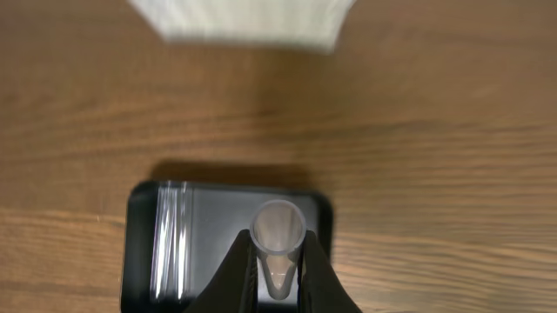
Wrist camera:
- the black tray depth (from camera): 0.285m
